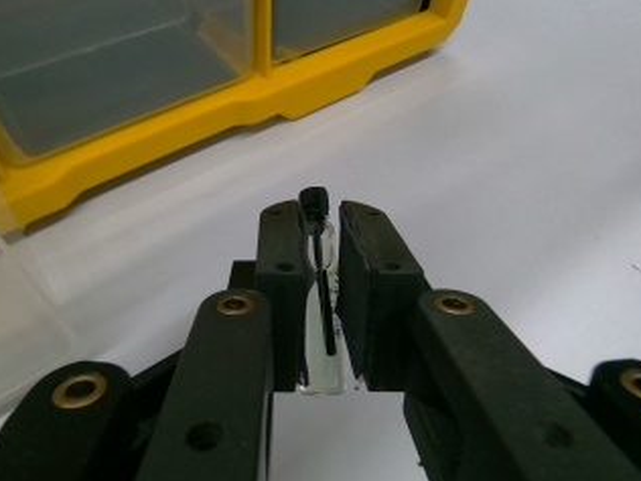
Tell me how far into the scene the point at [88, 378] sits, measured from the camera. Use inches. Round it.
2

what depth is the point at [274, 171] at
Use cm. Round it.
21

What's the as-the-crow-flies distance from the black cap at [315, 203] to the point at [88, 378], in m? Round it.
0.06

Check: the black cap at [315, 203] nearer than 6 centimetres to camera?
no

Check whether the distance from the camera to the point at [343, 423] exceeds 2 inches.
yes

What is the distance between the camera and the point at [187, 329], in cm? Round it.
16

